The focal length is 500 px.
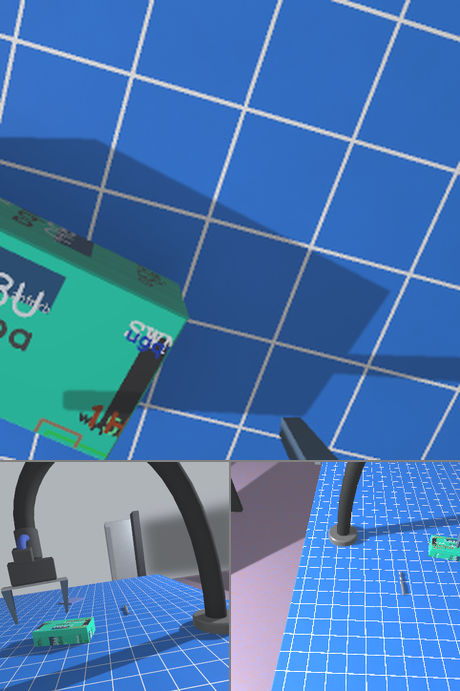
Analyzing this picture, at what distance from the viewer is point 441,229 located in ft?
0.670

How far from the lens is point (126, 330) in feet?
0.501

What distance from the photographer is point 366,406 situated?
21.7cm

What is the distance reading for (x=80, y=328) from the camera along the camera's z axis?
149mm

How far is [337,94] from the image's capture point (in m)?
0.184
